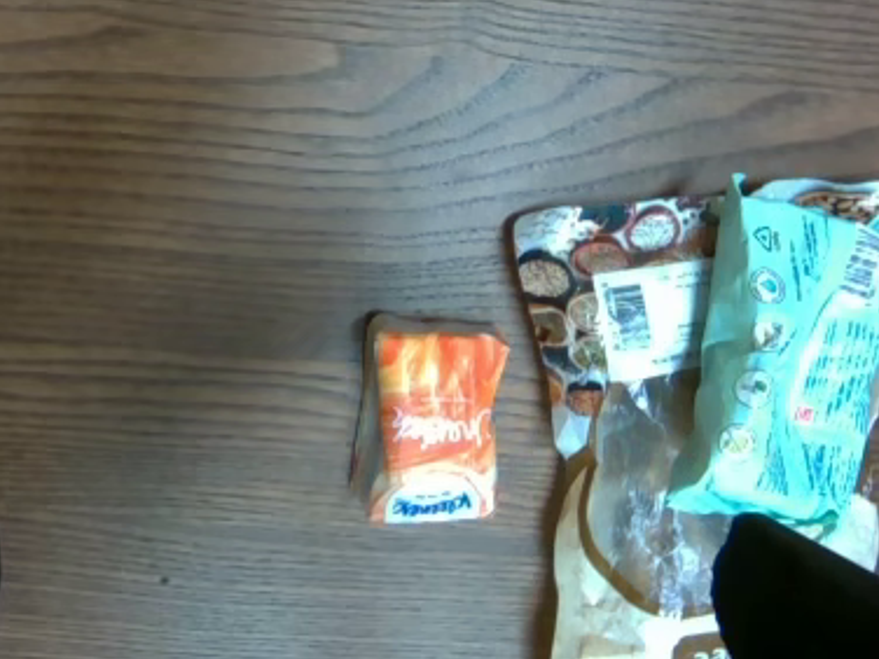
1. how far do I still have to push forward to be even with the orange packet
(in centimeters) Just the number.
16.3
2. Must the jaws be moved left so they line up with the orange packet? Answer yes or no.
no
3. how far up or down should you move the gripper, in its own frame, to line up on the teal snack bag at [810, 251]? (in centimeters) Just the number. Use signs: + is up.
-3.5
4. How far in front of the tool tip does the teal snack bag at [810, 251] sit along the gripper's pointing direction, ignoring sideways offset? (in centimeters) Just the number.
17.0
